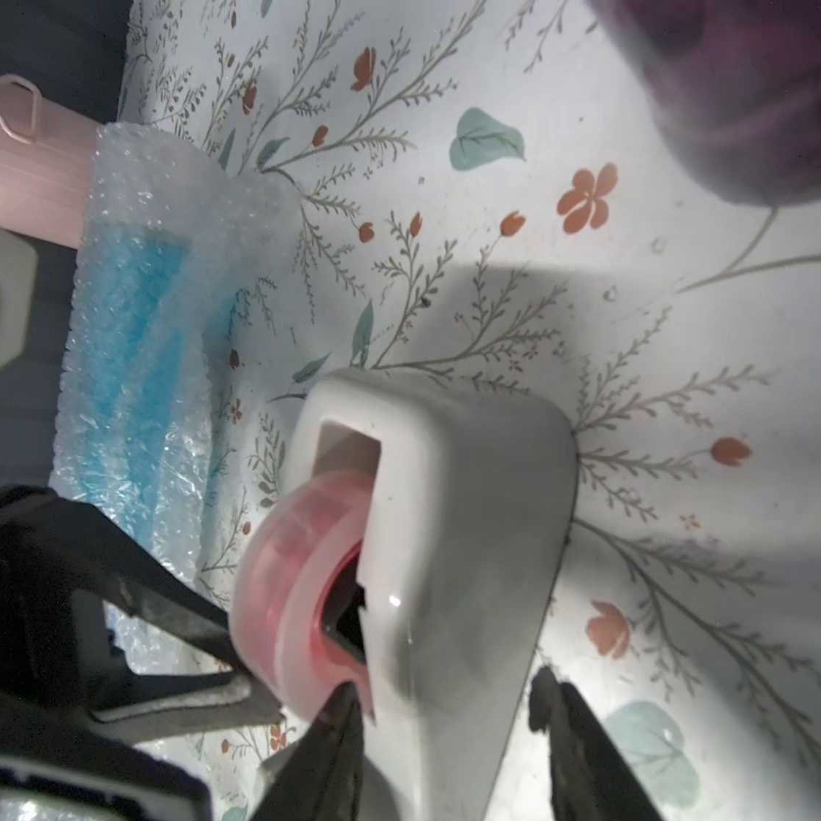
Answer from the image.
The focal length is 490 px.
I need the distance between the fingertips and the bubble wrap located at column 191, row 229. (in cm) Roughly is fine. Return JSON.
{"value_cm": 22}
